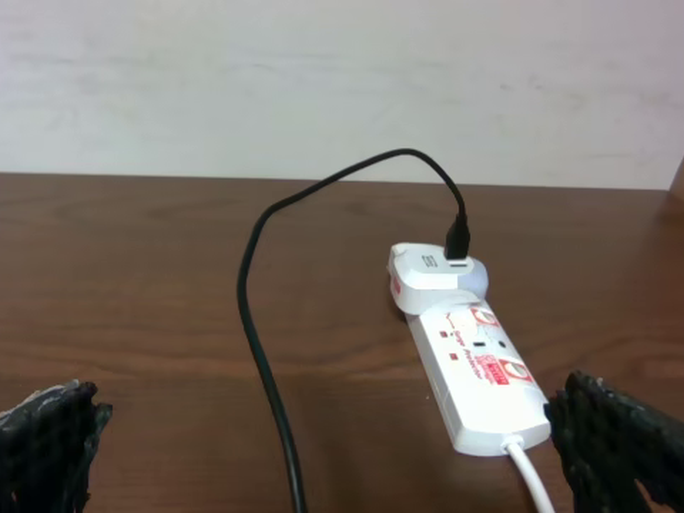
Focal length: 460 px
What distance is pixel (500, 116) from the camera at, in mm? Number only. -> 597
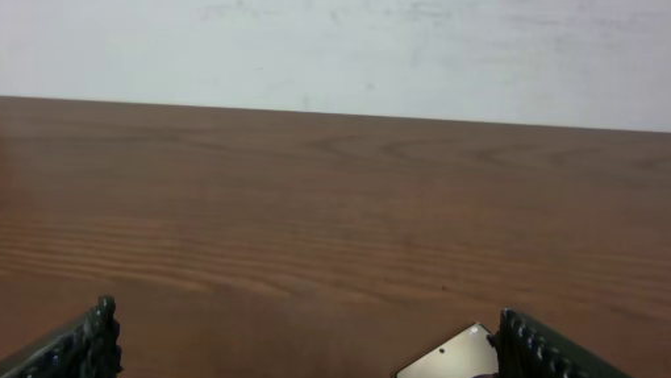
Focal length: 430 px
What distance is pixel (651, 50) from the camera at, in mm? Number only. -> 566
